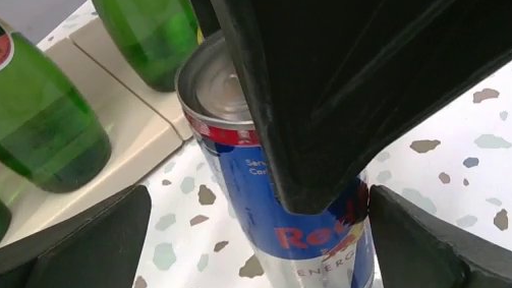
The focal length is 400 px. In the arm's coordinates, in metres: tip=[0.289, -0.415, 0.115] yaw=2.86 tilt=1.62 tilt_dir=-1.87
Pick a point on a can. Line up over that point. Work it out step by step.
Can: at (316, 258)
Going straight down, the gripper lands at: (258, 194)
Gap right in the picture ≈ 0.017 m
Gap up in the picture ≈ -0.020 m
Picture right, in the arm's axes = (cos(yaw), sin(yaw)) = (cos(2.86), sin(2.86)) = (-0.961, 0.278)
Picture up, in the arm's axes = (-sin(yaw), cos(yaw)) = (-0.278, -0.961)
Move = gap right × picture right + gap up × picture up = 0.017 × (-0.961, 0.278) + (-0.020) × (-0.278, -0.961) = (-0.011, 0.024) m
Target = tip + move = (0.289, -0.415) + (-0.011, 0.024) = (0.278, -0.391) m
Length of the move = √((-0.011)² + 0.024²) = 0.026 m
Already lined up (within 0.02 m)? 0.026 ≥ 0.02, so no
